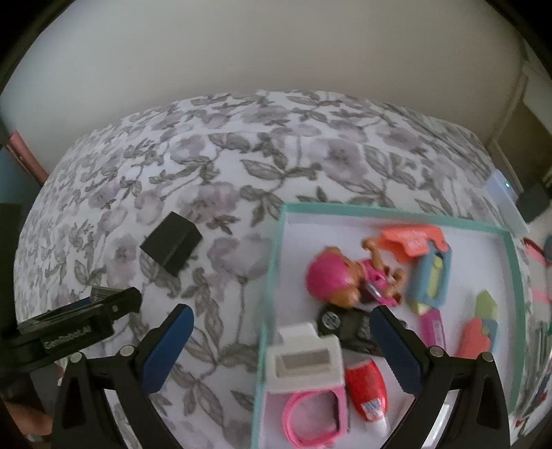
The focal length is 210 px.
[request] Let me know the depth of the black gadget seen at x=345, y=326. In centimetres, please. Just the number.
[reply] 13.6
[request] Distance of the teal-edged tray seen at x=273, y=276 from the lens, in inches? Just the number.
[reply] 6.2
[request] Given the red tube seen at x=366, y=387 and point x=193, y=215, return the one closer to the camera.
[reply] red tube seen at x=366, y=387
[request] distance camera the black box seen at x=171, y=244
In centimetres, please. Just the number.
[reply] 17.5
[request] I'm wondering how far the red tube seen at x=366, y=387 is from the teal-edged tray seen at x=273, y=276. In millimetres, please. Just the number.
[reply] 110
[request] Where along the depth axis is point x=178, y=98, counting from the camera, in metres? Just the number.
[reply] 0.381
